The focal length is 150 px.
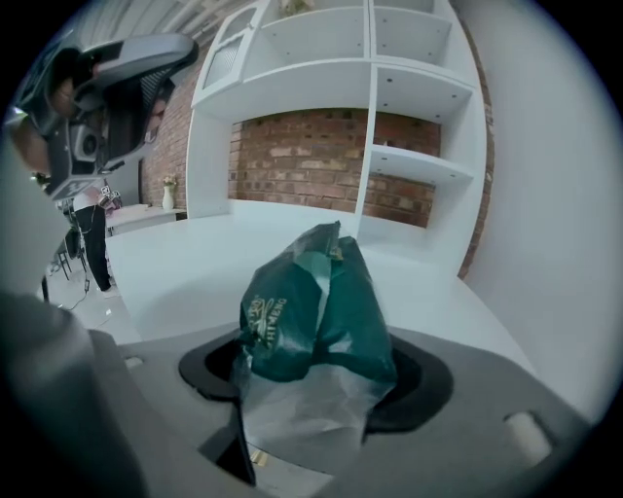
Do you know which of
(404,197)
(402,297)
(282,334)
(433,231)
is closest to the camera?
(282,334)

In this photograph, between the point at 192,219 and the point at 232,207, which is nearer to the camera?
the point at 192,219

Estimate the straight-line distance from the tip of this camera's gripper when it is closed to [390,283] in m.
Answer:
0.199

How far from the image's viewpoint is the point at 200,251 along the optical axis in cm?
27.5

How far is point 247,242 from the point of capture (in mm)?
358

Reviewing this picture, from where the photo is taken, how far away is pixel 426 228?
0.469m

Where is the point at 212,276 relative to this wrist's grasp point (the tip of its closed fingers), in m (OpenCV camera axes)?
(-0.146, -0.009, 0.094)

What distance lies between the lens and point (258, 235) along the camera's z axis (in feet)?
1.378

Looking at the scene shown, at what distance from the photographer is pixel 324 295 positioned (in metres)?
0.077

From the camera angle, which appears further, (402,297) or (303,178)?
(303,178)

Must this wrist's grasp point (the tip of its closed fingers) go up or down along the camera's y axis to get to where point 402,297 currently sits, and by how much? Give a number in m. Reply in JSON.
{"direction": "down", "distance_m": 0.024}

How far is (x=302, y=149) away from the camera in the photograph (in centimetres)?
62.3

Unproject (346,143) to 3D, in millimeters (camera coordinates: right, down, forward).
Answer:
(151, -458, 554)

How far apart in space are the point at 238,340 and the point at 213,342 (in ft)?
0.044

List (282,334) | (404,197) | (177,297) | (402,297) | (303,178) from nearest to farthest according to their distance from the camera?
(282,334) → (177,297) → (402,297) → (404,197) → (303,178)

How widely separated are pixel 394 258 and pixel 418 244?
0.808ft

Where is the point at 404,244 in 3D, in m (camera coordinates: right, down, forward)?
(0.338, -0.013, 0.482)

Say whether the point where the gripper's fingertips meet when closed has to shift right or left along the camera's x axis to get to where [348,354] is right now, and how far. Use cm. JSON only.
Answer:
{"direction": "right", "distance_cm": 2.5}

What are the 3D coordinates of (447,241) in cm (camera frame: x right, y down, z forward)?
(38.2, -1.8, 32.7)

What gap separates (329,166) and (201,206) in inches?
25.24

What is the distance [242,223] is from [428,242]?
27.88 inches

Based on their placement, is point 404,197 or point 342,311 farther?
point 404,197

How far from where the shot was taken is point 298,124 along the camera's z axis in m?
0.588

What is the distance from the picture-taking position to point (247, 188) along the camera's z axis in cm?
78.7

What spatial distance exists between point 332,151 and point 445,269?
24.45 inches

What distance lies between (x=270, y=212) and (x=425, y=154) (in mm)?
742

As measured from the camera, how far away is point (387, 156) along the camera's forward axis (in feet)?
0.932
